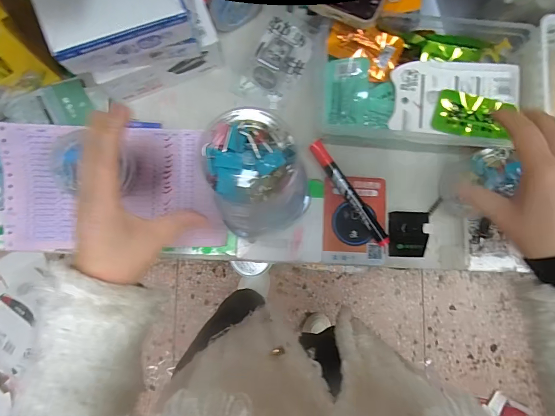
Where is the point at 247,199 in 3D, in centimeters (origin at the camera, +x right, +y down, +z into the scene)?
(-2.2, -0.6, 25.5)

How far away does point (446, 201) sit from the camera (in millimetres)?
429

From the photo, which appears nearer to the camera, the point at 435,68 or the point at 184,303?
the point at 435,68

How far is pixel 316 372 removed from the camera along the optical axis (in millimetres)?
216

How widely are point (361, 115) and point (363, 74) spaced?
0.148 feet

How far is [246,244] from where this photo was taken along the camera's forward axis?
415mm

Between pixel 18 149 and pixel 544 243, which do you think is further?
pixel 18 149

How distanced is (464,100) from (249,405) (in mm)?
380

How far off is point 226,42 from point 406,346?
1.248 metres

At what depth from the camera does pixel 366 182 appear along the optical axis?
43.0 cm

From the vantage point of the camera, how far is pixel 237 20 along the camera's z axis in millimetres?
423

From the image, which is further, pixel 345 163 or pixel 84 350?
pixel 345 163

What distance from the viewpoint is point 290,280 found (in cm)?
130.9

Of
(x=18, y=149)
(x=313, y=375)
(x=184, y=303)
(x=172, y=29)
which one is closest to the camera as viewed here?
(x=313, y=375)

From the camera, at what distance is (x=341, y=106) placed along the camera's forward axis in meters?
0.396

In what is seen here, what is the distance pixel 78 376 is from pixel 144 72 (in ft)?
0.967

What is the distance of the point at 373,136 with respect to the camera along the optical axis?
0.405m

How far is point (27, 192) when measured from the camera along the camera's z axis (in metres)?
0.392

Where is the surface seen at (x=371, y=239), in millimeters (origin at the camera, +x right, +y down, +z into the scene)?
(110, 37, 419)

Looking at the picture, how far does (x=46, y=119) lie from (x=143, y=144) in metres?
0.105

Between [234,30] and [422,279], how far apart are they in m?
1.192

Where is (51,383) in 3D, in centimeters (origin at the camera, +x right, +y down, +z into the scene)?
(-16.2, 12.5, 25.5)

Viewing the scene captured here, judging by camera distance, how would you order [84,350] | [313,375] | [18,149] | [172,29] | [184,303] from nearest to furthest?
1. [313,375]
2. [84,350]
3. [172,29]
4. [18,149]
5. [184,303]
